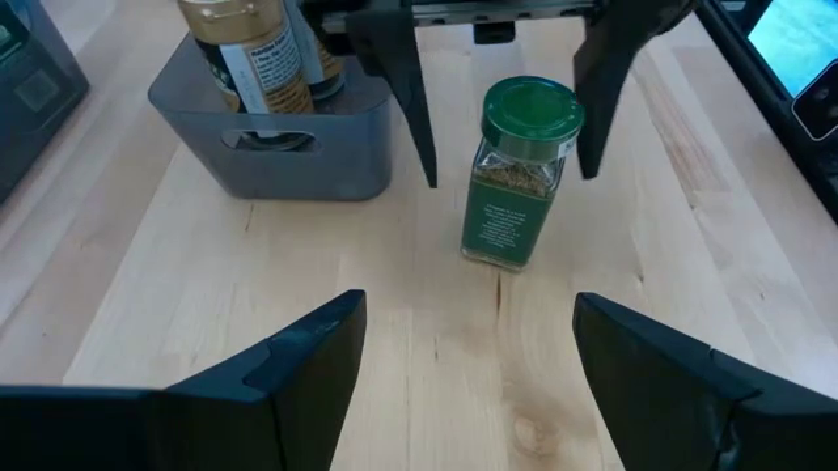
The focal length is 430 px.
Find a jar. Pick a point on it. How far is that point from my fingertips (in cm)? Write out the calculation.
Where the fingertips would meet: at (462, 315), depth ≈ 11.0 cm
Jar: at (515, 170), depth ≈ 18.7 cm
Ahead = object depth - fingertip depth = 18.7 - 11.0 = 7.7 cm
Right of the fingertips ≈ 3.1 cm
Down from the fingertips ≈ -5.0 cm
Straight-line distance = √(ahead² + right² + down²) = √(7.7² + 3.1² + (-5.0)²) = 9.7 cm
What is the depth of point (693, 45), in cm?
39.6
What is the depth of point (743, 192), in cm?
29.3
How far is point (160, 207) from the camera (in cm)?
28.8
